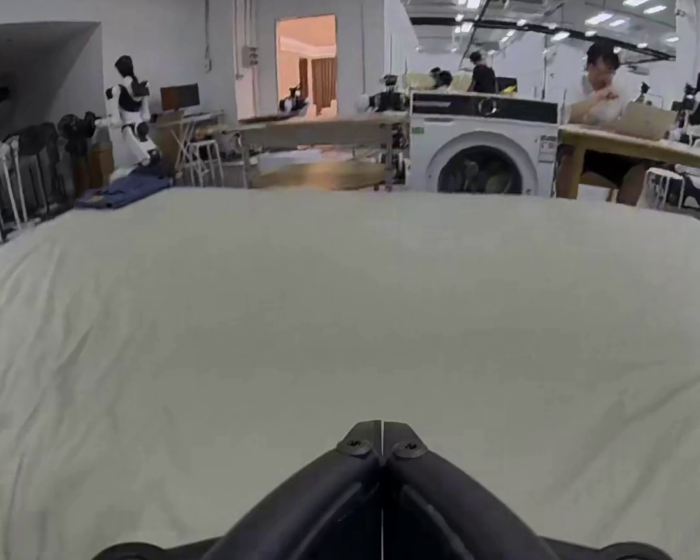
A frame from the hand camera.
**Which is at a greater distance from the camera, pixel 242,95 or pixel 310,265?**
Pixel 242,95

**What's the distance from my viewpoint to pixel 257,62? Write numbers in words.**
Nineteen feet

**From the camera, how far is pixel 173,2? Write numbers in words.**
Fourteen feet

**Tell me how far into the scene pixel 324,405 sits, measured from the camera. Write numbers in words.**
One foot

